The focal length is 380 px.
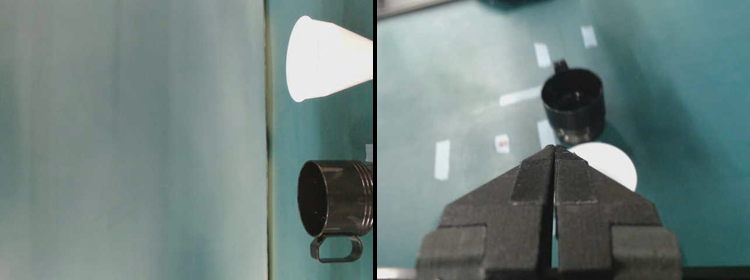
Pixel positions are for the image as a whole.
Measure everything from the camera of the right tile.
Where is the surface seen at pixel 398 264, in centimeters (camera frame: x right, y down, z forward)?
(-17.3, 12.6, 40.1)

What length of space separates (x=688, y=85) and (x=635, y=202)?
0.428 meters

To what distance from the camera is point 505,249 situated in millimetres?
78

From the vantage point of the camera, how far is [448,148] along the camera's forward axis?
0.490 meters

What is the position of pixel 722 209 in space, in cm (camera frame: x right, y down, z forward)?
(16.0, 6.4, 37.6)

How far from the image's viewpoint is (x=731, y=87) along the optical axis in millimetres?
471

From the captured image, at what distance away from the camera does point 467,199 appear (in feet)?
0.312

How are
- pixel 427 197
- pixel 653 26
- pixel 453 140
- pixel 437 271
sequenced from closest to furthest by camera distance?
1. pixel 437 271
2. pixel 427 197
3. pixel 453 140
4. pixel 653 26

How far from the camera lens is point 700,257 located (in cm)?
35.1

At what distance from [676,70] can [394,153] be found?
0.389 metres

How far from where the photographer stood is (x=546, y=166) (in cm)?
12.3

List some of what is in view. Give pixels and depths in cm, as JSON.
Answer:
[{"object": "cup", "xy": [578, 113], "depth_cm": 40.6}]

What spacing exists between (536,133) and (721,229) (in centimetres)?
23.8

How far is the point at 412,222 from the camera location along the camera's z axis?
0.430 meters

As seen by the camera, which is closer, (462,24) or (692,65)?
(692,65)

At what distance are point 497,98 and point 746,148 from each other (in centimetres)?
32.3

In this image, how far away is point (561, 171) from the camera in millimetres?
119

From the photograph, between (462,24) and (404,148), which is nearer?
(404,148)
